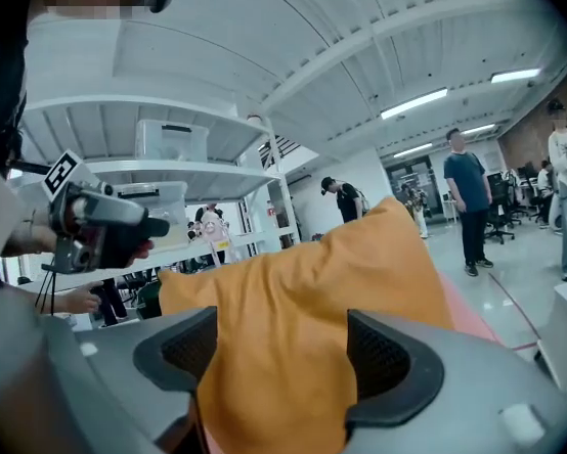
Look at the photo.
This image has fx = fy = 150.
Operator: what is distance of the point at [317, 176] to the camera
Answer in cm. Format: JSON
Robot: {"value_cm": 479.5}
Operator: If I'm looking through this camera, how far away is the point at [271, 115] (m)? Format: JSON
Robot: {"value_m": 2.141}
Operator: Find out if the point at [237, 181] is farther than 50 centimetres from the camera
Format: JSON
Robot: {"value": true}
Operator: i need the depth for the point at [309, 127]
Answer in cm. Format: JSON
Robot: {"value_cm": 273.6}
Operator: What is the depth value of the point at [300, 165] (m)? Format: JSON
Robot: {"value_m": 4.119}
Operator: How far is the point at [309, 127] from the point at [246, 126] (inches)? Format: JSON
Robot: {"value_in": 87.3}
